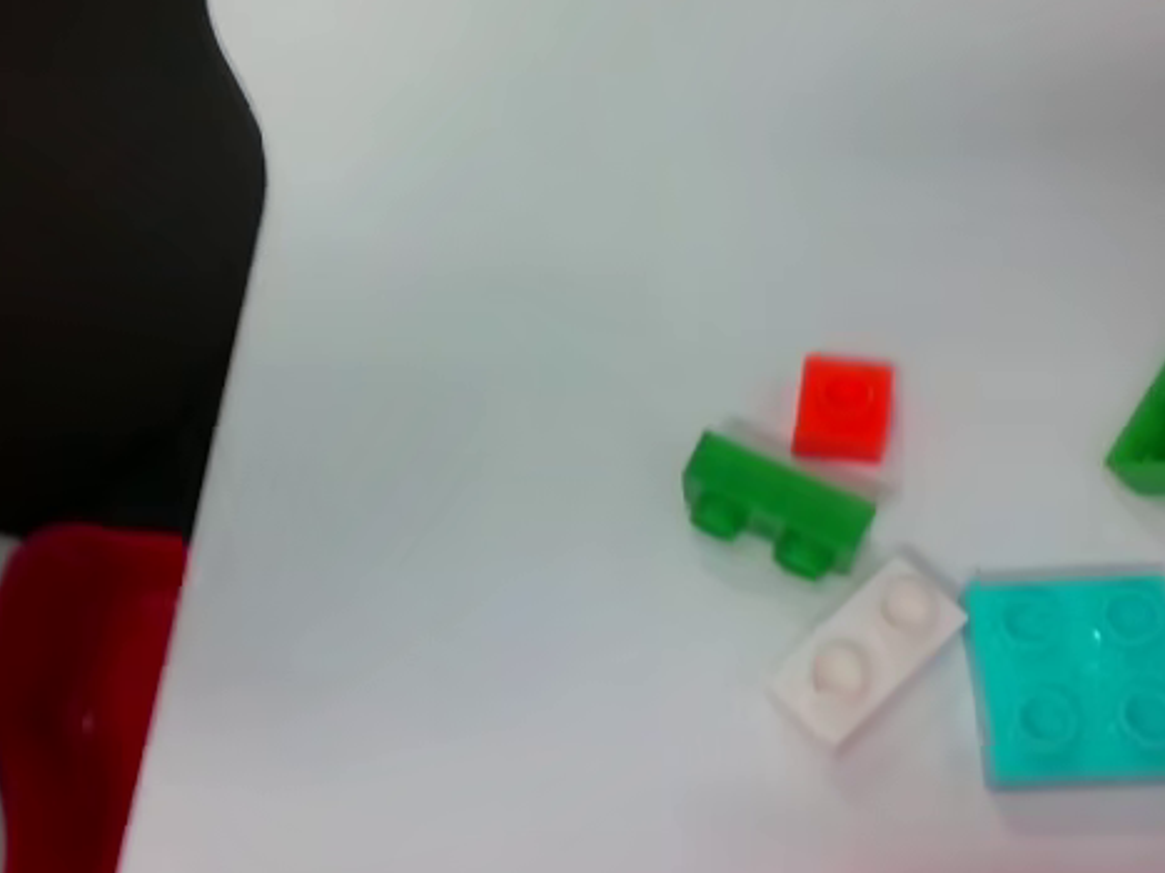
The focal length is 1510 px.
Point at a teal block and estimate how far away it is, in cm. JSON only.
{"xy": [1081, 674], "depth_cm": 24.5}
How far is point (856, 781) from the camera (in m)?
0.248
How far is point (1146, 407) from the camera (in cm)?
25.8
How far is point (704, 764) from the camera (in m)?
0.252
